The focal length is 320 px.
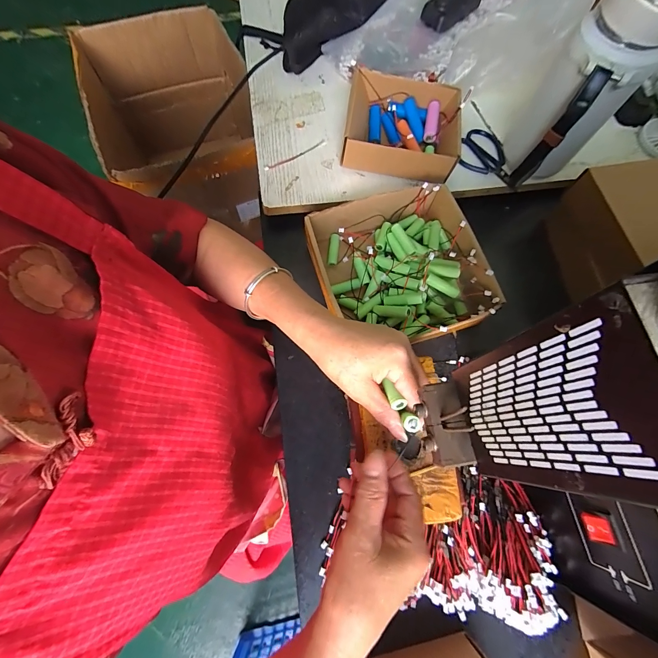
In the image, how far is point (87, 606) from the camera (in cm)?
17.7

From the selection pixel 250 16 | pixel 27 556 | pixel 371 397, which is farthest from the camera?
pixel 250 16

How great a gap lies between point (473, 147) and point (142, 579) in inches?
25.51

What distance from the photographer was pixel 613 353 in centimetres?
10.2

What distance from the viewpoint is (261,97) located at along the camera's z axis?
1.764 ft

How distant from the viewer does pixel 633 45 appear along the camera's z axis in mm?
338

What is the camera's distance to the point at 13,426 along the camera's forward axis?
14.3 cm

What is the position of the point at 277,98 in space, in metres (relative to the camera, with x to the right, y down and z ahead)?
(-0.085, -0.383, 0.539)

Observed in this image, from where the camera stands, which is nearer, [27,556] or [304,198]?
[27,556]

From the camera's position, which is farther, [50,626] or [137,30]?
[137,30]

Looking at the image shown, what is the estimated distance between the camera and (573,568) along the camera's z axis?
1.015 ft

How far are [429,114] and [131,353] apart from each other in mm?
549

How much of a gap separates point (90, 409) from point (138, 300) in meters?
0.08

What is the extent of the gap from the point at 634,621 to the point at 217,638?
3.598 ft

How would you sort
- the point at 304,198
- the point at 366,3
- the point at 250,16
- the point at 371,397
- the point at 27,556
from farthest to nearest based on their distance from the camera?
the point at 250,16
the point at 366,3
the point at 304,198
the point at 371,397
the point at 27,556

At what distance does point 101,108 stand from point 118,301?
79.2cm

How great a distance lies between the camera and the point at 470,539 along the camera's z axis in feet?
1.09

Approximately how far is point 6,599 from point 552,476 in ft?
0.81

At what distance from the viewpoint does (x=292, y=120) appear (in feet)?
1.72

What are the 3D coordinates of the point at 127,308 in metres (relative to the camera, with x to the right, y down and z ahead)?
(-0.135, -0.014, 0.217)

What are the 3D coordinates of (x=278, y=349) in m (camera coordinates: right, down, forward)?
(-0.067, 0.028, 0.435)

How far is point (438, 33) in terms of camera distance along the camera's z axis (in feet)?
1.74
